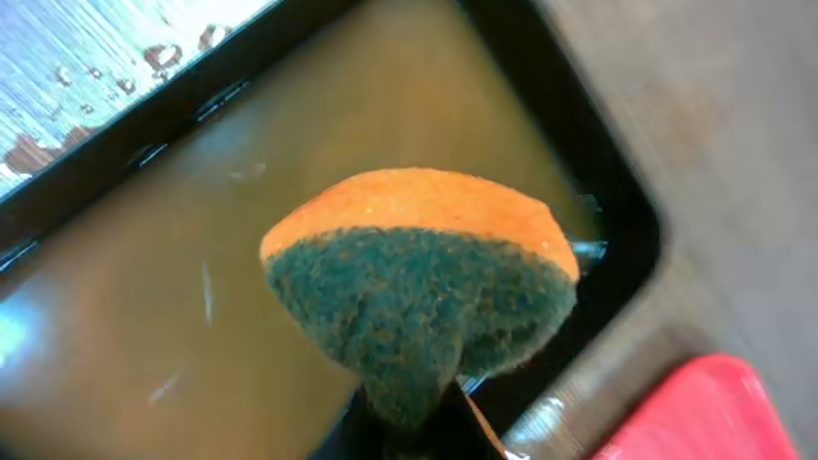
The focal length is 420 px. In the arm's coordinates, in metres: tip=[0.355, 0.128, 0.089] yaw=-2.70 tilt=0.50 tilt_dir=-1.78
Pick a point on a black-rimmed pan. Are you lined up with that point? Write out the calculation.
Black-rimmed pan: pixel (155, 257)
Where the gripper would land: (339, 291)
Offset right in the image ~ -0.072 m
Offset up in the image ~ 0.018 m
Image right, in the arm's axes = (cos(yaw), sin(yaw)) = (cos(-2.70), sin(-2.70)) = (-0.904, -0.427)
Image up, in the arm's axes = (-sin(yaw), cos(yaw)) = (0.427, -0.904)
Move = offset right * image right + offset up * image up = -0.072 * (-0.904, -0.427) + 0.018 * (0.427, -0.904) = (0.073, 0.014) m
New position = tip + move = (0.355, 0.128) + (0.073, 0.014) = (0.428, 0.142) m
Distance to move = sqrt(0.073**2 + 0.014**2) = 0.074 m
Lined up (within 0.02 m)? 0.074 >= 0.02, so no
